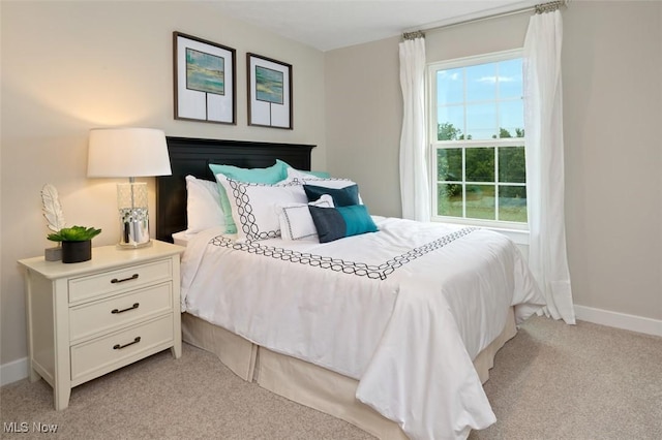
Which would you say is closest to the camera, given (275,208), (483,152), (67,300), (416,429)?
(416,429)

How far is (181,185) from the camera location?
9.89ft

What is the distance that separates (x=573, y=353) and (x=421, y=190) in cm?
175

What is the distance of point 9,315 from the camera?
231 cm

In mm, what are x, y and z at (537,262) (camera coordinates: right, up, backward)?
(1608, -334, -3225)

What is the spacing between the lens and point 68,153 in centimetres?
248

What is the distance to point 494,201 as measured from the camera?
3586mm

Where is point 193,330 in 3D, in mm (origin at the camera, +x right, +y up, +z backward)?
(-900, -723, -2717)

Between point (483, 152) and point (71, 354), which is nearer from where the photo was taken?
point (71, 354)

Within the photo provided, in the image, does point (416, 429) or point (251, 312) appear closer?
point (416, 429)

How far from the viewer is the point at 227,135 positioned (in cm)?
342

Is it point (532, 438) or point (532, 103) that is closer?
point (532, 438)

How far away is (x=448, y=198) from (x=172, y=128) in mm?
2449

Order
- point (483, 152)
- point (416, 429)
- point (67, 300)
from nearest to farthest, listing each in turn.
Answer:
point (416, 429), point (67, 300), point (483, 152)

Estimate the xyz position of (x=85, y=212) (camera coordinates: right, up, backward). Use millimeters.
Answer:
(-1527, 48, -2572)

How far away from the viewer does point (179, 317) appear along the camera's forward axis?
2539mm

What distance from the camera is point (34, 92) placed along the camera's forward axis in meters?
2.32

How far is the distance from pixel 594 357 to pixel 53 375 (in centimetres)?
302

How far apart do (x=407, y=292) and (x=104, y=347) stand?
1617 millimetres

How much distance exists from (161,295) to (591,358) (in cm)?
261

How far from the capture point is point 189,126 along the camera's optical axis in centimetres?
315

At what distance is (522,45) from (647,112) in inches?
39.6

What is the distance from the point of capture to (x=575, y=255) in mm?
3184
